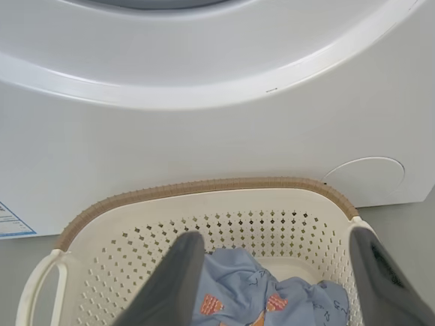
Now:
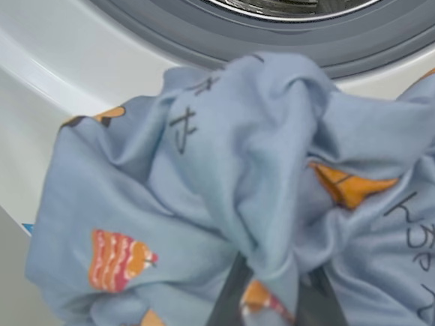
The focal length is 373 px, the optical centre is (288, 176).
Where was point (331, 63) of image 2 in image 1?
out of view
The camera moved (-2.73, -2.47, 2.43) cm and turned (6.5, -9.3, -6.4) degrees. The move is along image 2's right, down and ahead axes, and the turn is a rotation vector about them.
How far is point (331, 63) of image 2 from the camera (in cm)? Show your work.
In image 1: out of view, so can't triangulate
Depth by eye ≈ 25.4 cm
